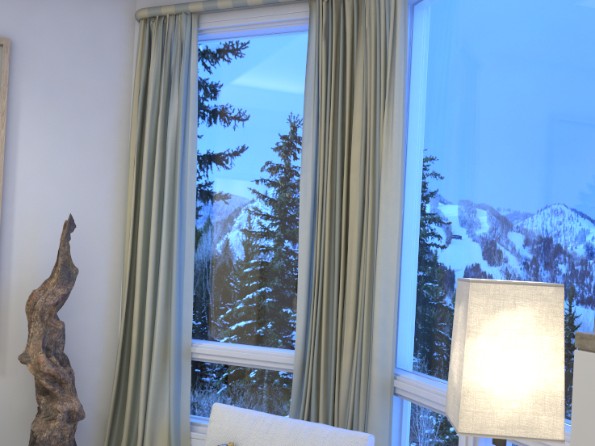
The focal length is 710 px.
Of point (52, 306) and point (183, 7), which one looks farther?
point (183, 7)

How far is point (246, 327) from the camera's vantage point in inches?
130

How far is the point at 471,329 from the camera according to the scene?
1470 millimetres

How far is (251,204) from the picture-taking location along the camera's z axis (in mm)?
3330

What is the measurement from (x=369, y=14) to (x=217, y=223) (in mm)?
1166

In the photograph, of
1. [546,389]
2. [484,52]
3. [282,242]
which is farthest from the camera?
[282,242]

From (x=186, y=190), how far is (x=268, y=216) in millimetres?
410

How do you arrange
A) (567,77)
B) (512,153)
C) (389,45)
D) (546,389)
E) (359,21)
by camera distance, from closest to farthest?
1. (546,389)
2. (567,77)
3. (512,153)
4. (389,45)
5. (359,21)

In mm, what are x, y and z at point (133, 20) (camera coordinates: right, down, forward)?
(-814, -1001, 3560)

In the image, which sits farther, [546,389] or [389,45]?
[389,45]

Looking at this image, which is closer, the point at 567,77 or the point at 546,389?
the point at 546,389

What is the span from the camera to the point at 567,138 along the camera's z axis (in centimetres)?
202

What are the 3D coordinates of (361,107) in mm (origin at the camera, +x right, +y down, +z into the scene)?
(261, -472, 2979)

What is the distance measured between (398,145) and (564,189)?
2.68 feet

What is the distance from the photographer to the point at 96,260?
345 centimetres

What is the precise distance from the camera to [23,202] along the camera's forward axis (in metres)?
3.35

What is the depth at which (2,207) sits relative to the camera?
10.9ft

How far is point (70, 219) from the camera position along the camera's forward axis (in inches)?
127

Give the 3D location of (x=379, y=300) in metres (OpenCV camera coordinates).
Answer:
(0.31, 0.29, 2.70)

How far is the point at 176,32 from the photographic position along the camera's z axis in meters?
3.39

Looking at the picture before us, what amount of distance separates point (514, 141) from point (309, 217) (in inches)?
41.8

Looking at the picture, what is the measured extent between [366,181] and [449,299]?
639mm

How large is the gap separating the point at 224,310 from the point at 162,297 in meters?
0.30
